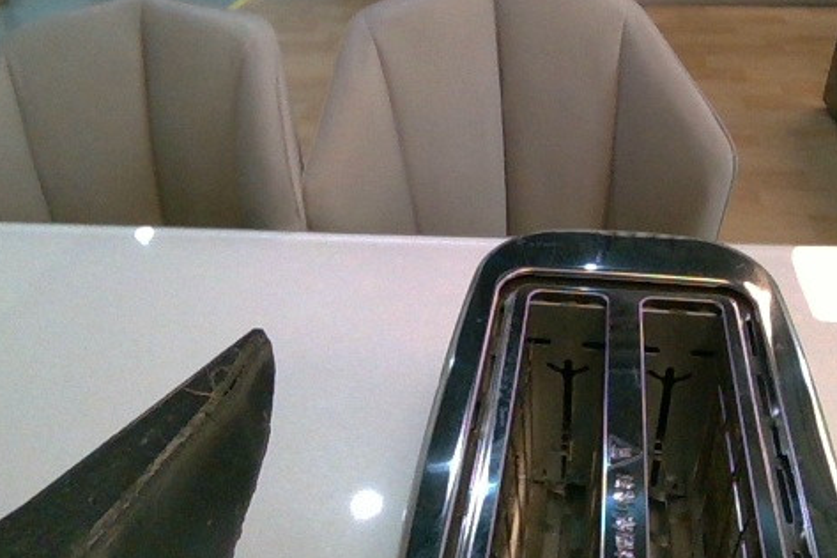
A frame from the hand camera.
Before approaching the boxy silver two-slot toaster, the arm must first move 1 inch right and 6 inches down.
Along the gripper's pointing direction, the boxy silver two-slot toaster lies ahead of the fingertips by 4 inches.
